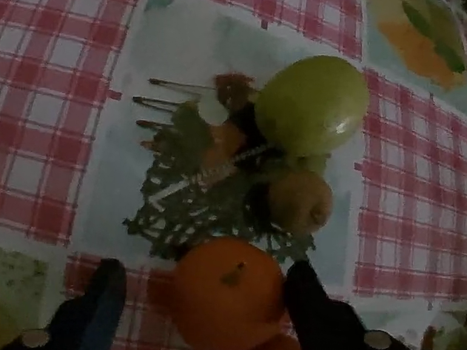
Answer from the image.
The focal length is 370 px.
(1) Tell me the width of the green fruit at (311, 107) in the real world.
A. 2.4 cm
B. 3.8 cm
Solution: B
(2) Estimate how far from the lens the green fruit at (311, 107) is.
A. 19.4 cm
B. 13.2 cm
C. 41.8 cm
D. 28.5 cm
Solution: B
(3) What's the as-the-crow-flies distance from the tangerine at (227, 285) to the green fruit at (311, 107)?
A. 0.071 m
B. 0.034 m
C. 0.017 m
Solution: A
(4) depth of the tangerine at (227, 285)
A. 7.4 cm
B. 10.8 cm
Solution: B
